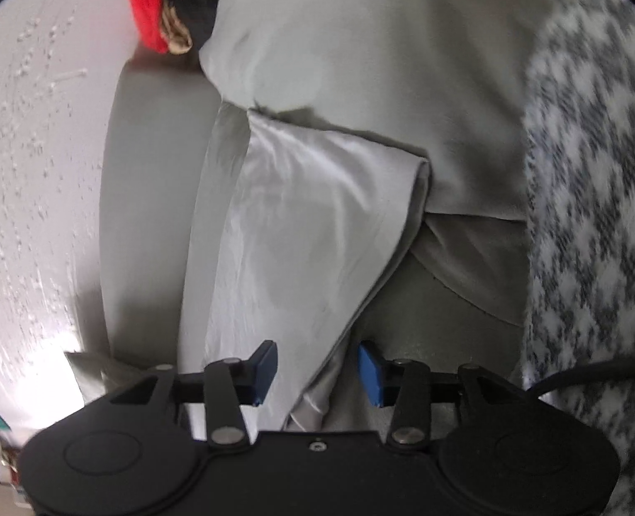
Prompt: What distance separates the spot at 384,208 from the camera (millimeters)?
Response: Approximately 139 millimeters.

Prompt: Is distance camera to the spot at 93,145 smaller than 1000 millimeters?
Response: Yes.

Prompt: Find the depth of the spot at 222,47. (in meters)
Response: Approximately 0.282 meters.

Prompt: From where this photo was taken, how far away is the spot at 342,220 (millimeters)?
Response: Approximately 159 millimeters.

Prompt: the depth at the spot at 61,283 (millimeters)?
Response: Approximately 717 millimeters.

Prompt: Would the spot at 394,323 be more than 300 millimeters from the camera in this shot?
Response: No.

